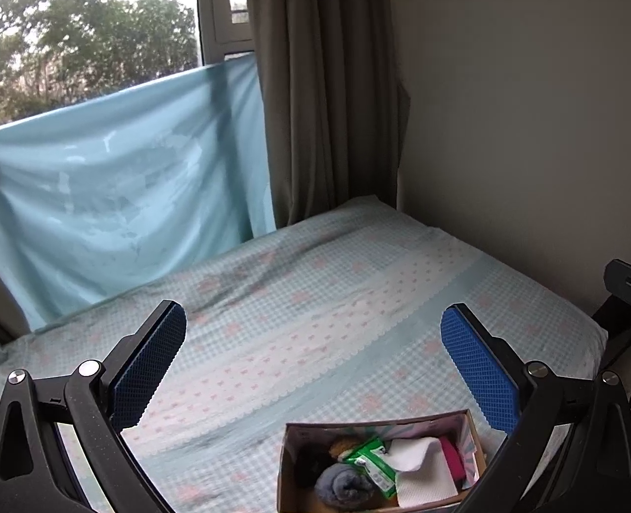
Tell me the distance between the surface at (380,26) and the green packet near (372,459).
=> It's about 1291 millimeters.
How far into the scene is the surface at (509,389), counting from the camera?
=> It's about 68 millimeters away.
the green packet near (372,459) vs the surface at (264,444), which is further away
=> The surface at (264,444) is the more distant one.
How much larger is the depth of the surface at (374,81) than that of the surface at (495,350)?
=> My estimate is 954 millimeters.
